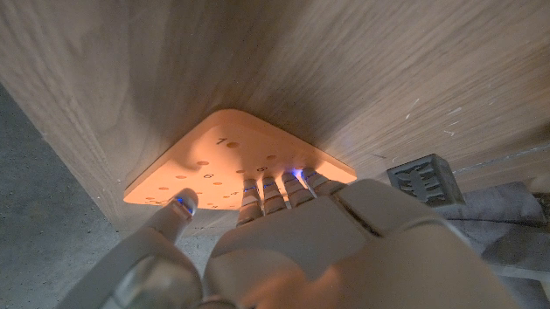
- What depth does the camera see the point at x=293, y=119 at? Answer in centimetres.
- 9.5 cm.
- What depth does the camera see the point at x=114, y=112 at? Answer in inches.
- 3.2 in.
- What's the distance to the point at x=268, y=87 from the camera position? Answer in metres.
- 0.078 m.
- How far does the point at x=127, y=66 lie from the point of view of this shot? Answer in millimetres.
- 65 mm.
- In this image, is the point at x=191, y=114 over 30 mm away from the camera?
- Yes.
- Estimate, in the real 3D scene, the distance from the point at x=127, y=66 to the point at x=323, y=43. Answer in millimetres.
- 66 mm.
